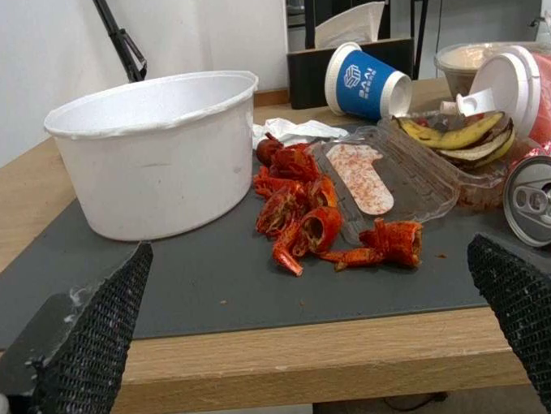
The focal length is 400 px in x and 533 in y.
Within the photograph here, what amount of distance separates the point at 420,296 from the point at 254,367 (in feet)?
0.36

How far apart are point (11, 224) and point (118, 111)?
16.2cm

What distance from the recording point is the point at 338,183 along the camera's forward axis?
1.348 ft

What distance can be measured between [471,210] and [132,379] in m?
0.28

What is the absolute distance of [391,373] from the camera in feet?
0.71

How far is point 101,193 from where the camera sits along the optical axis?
0.35 metres

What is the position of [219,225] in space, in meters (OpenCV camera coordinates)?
(-0.054, 0.014, 0.386)

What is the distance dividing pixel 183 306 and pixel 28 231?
0.889 ft

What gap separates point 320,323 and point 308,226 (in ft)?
0.26

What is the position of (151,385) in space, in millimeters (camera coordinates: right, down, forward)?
(-73, 80, 233)

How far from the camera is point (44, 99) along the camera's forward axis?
88.7cm

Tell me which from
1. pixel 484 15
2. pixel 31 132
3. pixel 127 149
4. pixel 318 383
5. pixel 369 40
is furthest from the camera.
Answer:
pixel 484 15

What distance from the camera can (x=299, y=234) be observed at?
0.32 metres

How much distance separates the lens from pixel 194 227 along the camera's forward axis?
38.4 cm

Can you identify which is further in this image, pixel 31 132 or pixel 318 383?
pixel 31 132

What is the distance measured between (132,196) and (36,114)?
70.5 cm

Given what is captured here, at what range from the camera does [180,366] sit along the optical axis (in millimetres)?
238

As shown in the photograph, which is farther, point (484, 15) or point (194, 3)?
point (484, 15)

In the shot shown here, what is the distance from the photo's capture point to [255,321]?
0.856ft

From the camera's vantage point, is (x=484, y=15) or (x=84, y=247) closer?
(x=84, y=247)

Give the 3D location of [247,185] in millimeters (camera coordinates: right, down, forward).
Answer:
(-30, -17, 432)

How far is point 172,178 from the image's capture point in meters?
0.35

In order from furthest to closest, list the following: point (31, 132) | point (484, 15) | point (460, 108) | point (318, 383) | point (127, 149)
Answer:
point (484, 15)
point (31, 132)
point (460, 108)
point (127, 149)
point (318, 383)
